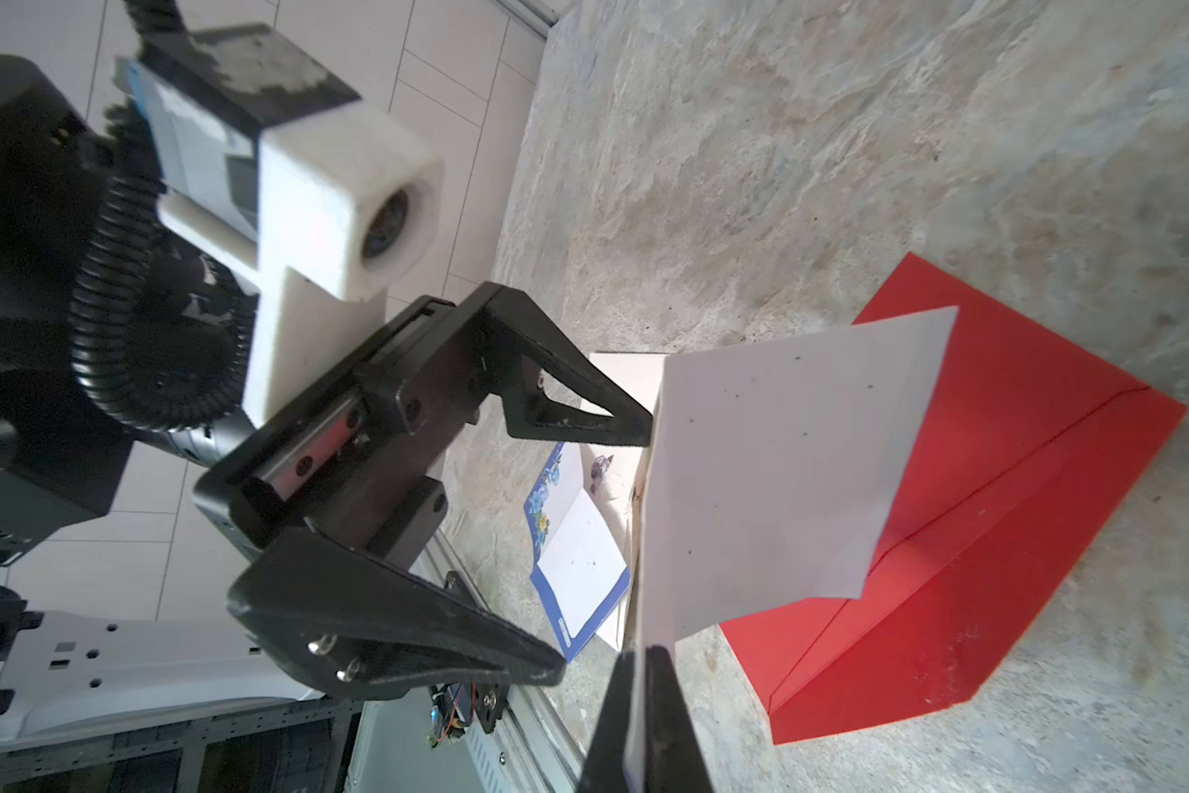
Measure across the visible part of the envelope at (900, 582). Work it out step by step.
Real span ≈ 20.9 cm
Opposite edges: (815, 737), (1042, 326)
Apparent span = sqrt((1042 - 815)^2 + (737 - 326)^2) = 470 px
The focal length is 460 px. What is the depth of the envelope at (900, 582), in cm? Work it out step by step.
Depth = focal length * real span / apparent span = 460 * 20.9 / 470 = 20.5 cm
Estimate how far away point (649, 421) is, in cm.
18.0
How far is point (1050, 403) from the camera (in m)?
0.186
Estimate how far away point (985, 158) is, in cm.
22.0
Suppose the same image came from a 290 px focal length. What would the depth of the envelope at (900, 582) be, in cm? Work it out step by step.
Depth = focal length * real span / apparent span = 290 * 20.9 / 470 = 12.9 cm
